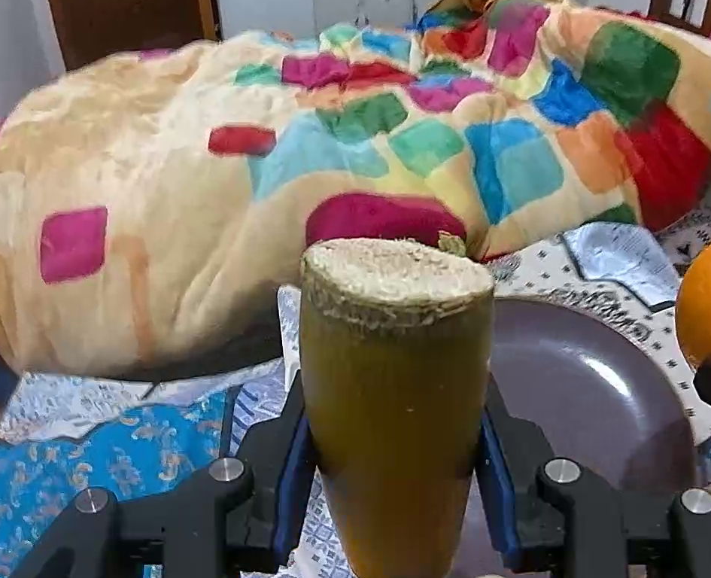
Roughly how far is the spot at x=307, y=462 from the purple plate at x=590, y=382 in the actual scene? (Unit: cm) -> 21.1
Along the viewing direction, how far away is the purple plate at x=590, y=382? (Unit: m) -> 0.242
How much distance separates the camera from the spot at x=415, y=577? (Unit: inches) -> 4.5
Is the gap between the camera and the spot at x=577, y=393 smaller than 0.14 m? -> No
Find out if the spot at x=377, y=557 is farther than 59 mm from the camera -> Yes
